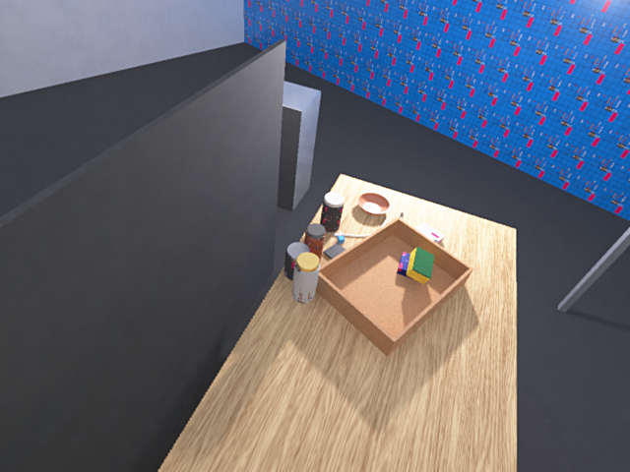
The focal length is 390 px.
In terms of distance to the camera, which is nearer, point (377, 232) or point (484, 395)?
point (484, 395)

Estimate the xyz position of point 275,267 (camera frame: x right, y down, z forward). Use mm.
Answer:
(-229, 184, 2239)

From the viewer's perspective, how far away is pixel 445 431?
913 millimetres

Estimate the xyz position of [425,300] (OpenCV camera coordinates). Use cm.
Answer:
(33.7, 19.6, 118.5)

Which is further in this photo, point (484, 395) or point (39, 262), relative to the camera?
point (484, 395)

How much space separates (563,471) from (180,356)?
5.334ft

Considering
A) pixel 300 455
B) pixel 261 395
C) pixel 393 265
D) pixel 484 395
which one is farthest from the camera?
pixel 393 265

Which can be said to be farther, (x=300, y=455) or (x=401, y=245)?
(x=401, y=245)

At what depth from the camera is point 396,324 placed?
110.8 centimetres

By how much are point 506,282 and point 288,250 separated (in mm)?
728

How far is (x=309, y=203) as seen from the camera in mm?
2695

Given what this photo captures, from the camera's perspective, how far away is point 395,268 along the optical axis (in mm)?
1264

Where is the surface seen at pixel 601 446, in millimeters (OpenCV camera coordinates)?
(1258, 926, 1708)

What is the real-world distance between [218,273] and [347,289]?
1.824 feet

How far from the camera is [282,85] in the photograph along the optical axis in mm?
1459

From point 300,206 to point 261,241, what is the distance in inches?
34.16

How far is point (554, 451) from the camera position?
1.671 metres

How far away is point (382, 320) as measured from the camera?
1115 millimetres

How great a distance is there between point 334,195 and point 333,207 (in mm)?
50

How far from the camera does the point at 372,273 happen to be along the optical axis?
123.8 centimetres

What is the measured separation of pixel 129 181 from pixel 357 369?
708mm

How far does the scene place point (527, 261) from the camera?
8.253 ft

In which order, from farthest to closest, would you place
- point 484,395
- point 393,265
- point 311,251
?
point 393,265 → point 311,251 → point 484,395
